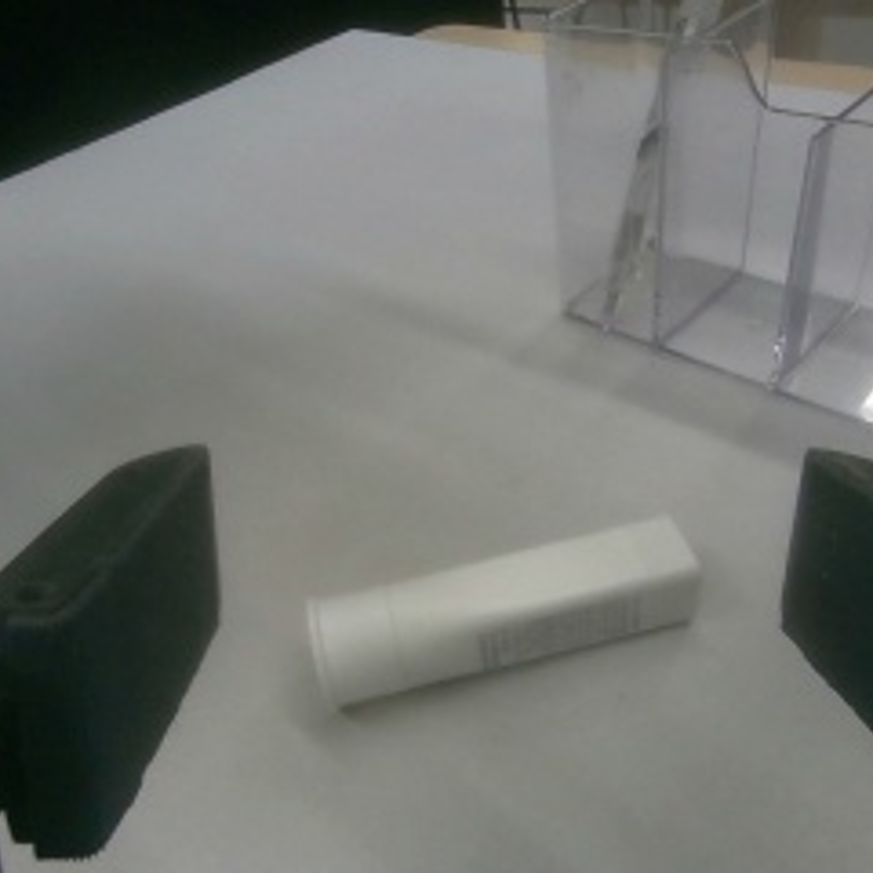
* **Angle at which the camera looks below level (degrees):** 41
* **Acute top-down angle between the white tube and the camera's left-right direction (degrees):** 13
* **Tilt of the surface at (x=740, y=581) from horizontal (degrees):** 0
